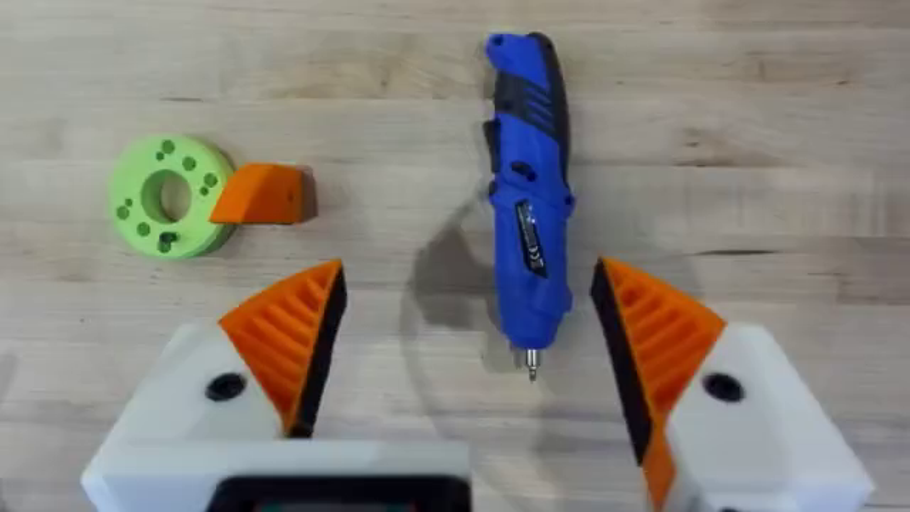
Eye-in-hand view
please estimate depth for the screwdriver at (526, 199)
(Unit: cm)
32.3 cm
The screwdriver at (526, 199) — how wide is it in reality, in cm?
5.3 cm
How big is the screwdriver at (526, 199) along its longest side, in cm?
19.9 cm
